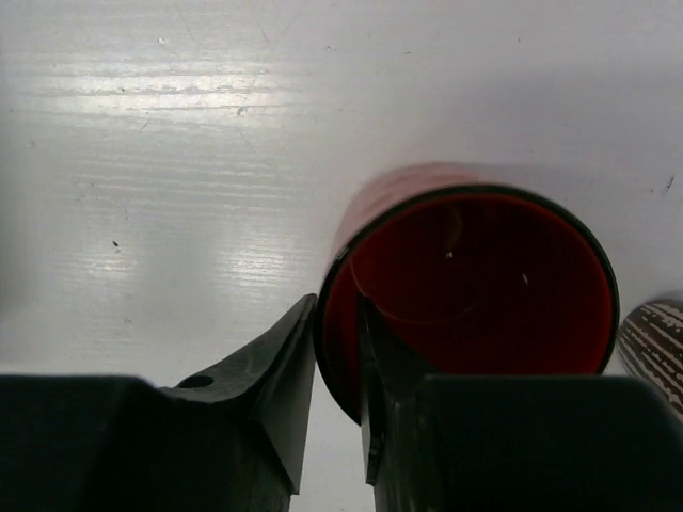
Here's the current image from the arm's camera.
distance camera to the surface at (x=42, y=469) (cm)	3.0
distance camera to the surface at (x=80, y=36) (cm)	16.9
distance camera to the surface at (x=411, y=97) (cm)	17.5
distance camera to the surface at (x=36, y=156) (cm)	18.5
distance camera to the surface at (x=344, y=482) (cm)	24.3
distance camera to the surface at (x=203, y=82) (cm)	17.4
